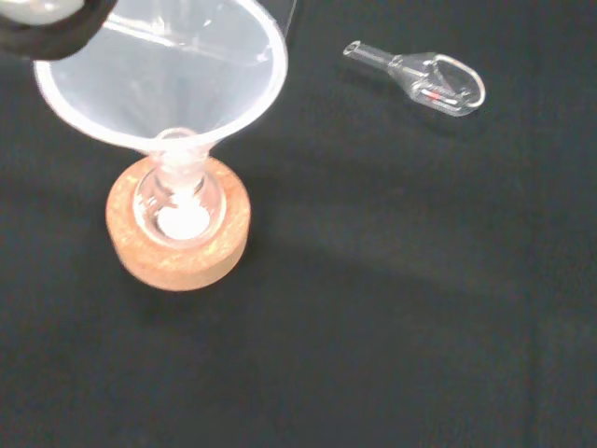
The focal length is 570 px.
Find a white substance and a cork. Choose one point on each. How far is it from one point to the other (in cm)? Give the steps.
White substance: at (183, 223), depth ~ 31.3 cm
Cork: at (166, 268), depth ~ 30.9 cm
Difference across the image ~ 2.6 cm
Depth difference = 31.3 - 30.9 = 0.4 cm
Straight-line distance = sqrt(difference across the image**2 + depth difference**2) = sqrt(2.6**2 + 0.4**2) = 2.6 cm
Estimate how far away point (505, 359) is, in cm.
35.1
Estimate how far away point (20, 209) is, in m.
0.337
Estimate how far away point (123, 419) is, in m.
0.298
